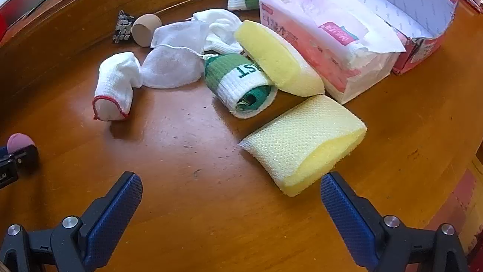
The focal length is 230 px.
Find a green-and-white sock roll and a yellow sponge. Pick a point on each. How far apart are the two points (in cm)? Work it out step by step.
Green-and-white sock roll: pixel (234, 79), depth ~ 18.3 cm
Yellow sponge: pixel (301, 145), depth ~ 15.5 cm
Offset across the image ~ 6.7 cm
Depth offset = 18.3 - 15.5 = 2.8 cm
Straight-line distance = sqrt(offset across the image**2 + depth offset**2) = sqrt(6.7**2 + 2.8**2) = 7.3 cm
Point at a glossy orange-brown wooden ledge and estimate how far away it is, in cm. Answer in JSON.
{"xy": [220, 258], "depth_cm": 14.2}
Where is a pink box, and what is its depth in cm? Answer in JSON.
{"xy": [411, 0], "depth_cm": 26.3}
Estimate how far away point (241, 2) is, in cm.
29.1
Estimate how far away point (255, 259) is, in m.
0.139
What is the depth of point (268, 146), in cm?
16.4
